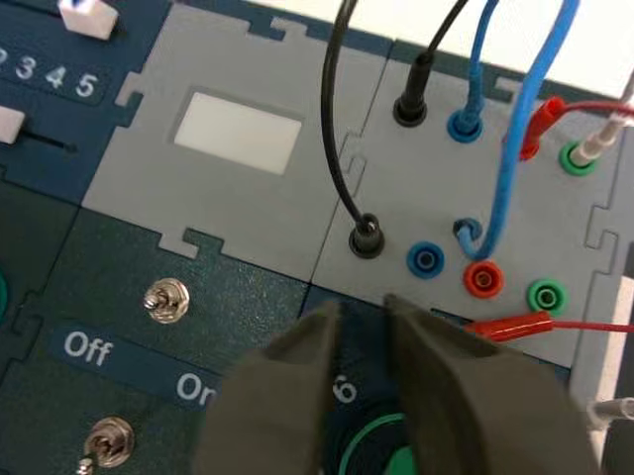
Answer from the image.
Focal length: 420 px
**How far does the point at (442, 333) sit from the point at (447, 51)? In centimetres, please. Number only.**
12.6

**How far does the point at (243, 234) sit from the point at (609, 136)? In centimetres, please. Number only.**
13.5

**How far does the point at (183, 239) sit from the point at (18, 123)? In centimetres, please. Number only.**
8.6

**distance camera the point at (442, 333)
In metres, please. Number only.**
0.103

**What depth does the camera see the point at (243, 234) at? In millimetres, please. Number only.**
165

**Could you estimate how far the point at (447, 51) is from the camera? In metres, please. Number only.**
0.174

